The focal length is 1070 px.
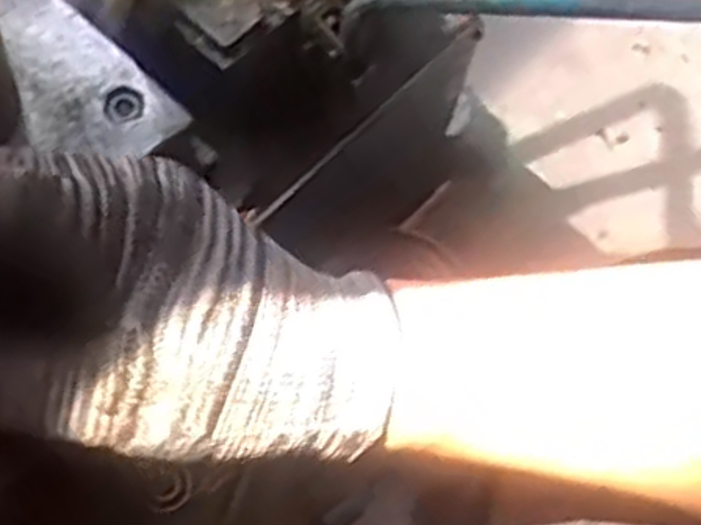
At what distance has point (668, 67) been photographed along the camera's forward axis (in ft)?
3.891

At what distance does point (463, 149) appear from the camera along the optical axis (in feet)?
3.414

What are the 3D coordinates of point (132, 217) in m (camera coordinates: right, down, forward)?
(-0.059, -0.012, 0.286)

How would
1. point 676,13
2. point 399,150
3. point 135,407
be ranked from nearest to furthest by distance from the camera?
point 135,407, point 676,13, point 399,150

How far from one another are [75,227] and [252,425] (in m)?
0.077

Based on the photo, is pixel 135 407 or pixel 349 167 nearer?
pixel 135 407

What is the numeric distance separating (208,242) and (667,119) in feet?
2.956

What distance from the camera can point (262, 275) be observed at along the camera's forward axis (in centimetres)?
30.7

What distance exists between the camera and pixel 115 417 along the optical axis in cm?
29.1

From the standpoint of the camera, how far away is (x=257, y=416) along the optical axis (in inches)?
12.05

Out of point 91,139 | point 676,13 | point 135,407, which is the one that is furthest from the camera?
point 91,139

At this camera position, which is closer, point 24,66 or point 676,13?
point 676,13

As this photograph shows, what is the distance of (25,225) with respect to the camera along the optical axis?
0.279 metres

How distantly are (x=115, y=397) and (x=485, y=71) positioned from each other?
89.3 cm

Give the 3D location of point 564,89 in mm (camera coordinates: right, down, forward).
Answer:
(218, -176, 1138)

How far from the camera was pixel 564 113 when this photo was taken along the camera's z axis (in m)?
1.155

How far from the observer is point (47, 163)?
0.303 meters

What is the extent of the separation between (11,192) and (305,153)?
476mm

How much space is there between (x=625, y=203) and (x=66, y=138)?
667mm

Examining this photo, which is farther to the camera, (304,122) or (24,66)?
(304,122)

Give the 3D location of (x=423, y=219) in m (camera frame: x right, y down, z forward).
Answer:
(0.069, -0.040, 1.058)

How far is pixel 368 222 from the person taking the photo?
1.071 metres
